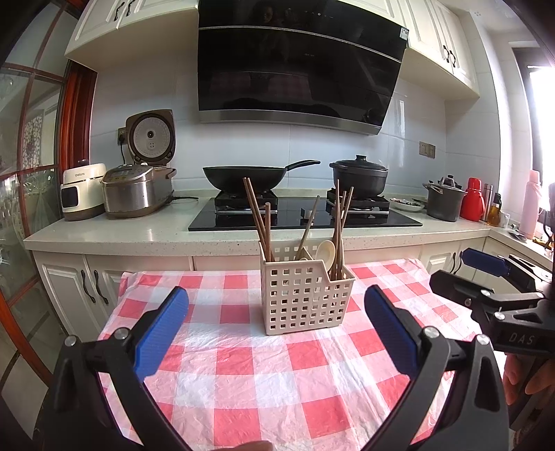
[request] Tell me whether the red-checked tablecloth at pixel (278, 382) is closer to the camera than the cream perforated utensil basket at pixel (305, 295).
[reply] Yep.
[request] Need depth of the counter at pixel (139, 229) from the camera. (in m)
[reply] Depth: 0.545 m.
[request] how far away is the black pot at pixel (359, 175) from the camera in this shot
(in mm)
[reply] Roughly 729 mm.
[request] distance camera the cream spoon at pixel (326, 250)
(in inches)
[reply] It's 13.7 in away.
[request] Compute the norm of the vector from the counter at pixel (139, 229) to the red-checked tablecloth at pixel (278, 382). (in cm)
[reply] That's roughly 55.1 cm.
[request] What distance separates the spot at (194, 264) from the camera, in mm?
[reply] The spot at (194, 264) sits about 525 mm away.
